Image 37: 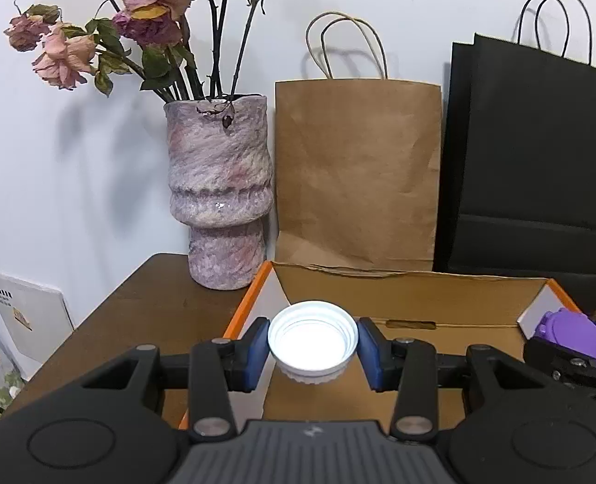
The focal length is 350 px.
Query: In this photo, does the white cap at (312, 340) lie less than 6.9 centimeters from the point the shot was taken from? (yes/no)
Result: no
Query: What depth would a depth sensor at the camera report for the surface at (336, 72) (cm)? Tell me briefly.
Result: 41.4 centimeters.
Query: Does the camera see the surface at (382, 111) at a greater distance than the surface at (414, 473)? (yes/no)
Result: yes
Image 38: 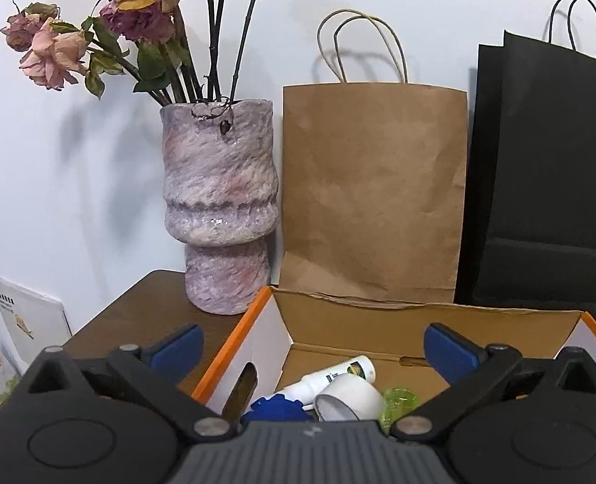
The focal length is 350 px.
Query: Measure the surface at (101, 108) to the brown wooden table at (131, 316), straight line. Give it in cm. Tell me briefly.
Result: Just about 34.1 centimeters.
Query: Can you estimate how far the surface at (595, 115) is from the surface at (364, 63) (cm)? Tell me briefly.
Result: Just about 26.8 centimeters.
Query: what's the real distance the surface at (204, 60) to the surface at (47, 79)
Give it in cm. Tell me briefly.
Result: Best guess: 22.4 centimeters.
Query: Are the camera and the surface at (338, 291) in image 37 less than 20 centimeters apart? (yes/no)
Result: no
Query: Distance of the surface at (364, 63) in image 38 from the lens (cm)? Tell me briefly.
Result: 36.5 centimeters, roughly.
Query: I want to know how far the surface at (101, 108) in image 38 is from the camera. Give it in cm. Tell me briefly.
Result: Somewhere near 47.0 centimeters.
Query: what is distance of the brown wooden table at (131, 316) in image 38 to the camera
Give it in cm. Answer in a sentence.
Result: The camera is 38.6 centimeters from the brown wooden table at (131, 316) in image 38.
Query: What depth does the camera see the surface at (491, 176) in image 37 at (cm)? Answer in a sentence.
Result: I'd say 32.6 centimeters.
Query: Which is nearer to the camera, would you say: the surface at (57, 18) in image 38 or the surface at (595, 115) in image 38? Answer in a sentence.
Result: That would be the surface at (595, 115) in image 38.
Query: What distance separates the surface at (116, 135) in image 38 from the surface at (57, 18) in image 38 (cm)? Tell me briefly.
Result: Best guess: 22.1 centimeters.
